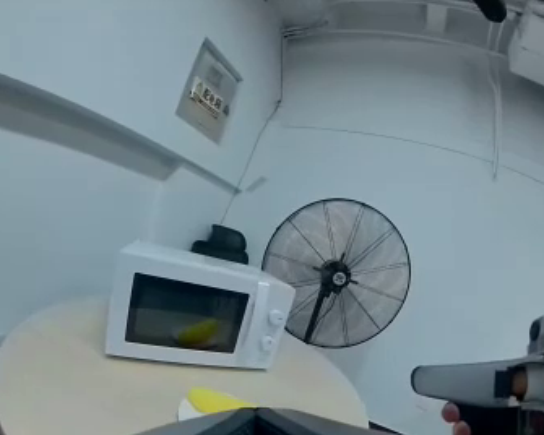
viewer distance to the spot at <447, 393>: 0.128 m
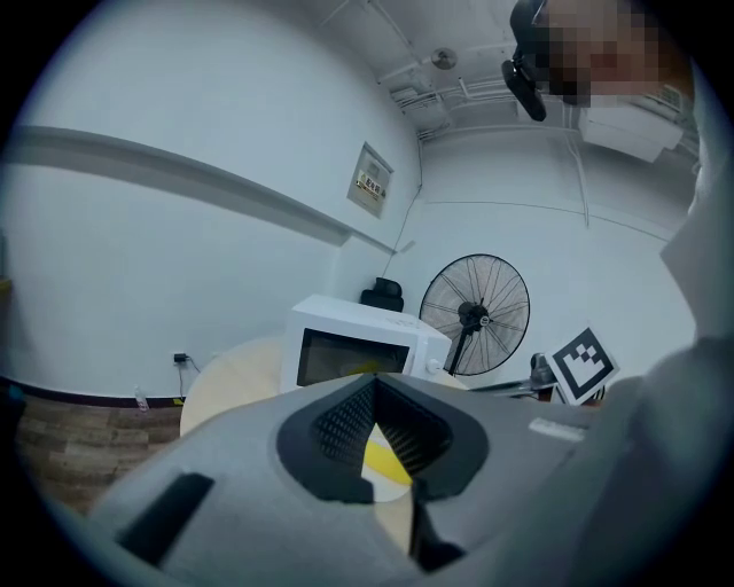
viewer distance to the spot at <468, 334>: 1.033 m
